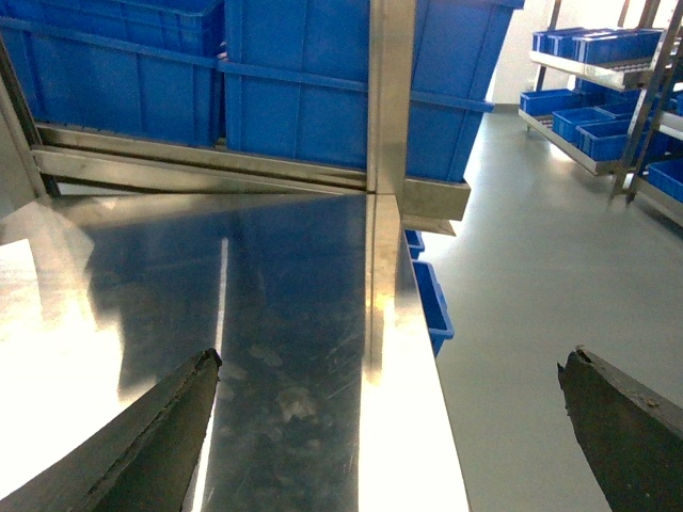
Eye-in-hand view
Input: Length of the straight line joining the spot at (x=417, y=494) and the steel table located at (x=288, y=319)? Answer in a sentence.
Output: My estimate is 8.5 inches.
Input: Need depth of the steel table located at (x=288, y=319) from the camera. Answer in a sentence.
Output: I'd estimate 17.3 inches.
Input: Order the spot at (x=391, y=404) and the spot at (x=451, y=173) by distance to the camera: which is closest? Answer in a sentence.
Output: It's the spot at (x=391, y=404).
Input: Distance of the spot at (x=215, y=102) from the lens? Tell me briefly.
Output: Approximately 31.6 inches.
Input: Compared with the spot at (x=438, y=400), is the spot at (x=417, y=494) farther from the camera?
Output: No.
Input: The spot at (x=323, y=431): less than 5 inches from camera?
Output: No.
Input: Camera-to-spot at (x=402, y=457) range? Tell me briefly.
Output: Approximately 11.9 inches.
